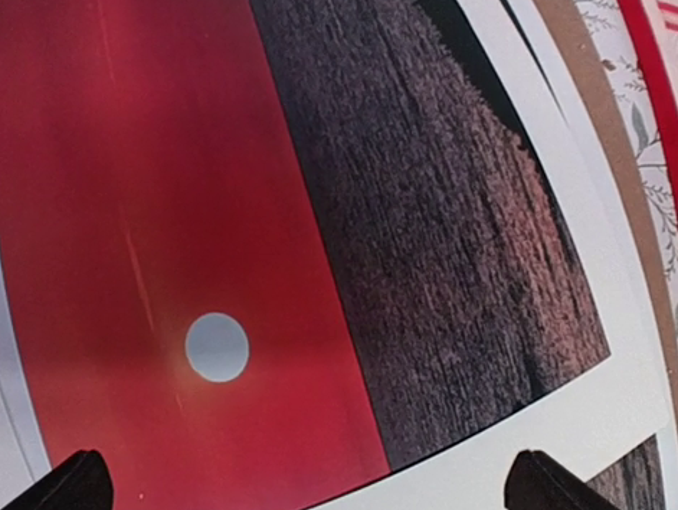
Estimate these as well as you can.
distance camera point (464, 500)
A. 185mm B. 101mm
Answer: A. 185mm
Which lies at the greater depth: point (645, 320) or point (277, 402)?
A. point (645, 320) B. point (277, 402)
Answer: A. point (645, 320)
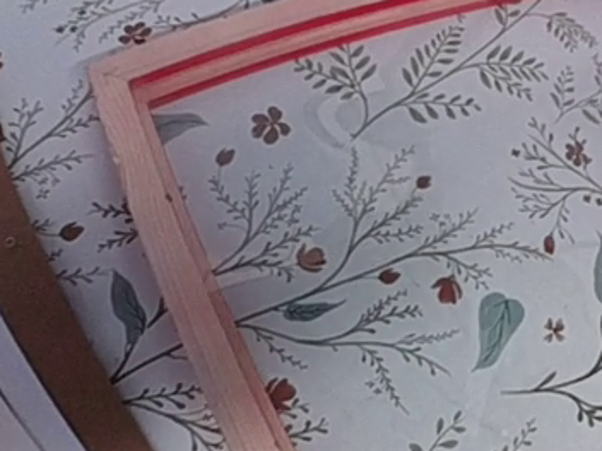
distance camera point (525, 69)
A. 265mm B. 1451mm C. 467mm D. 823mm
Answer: A. 265mm
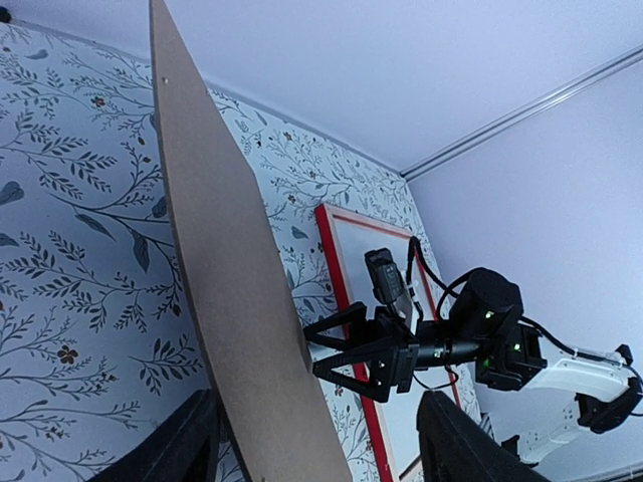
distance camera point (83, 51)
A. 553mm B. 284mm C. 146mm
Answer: B. 284mm
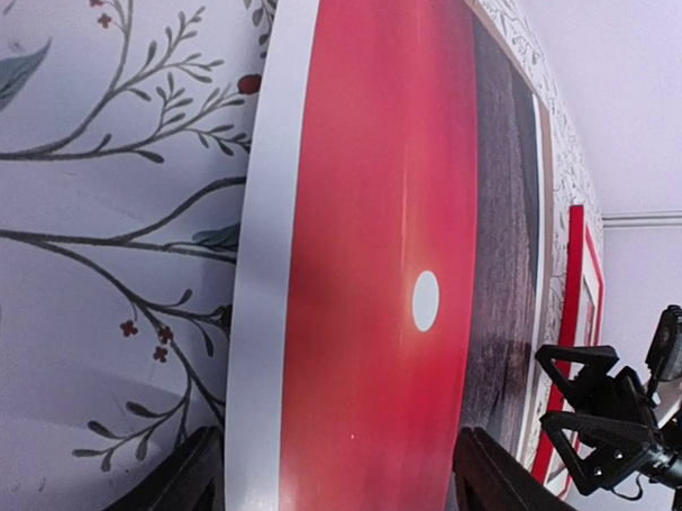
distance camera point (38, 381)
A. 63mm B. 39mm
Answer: A. 63mm
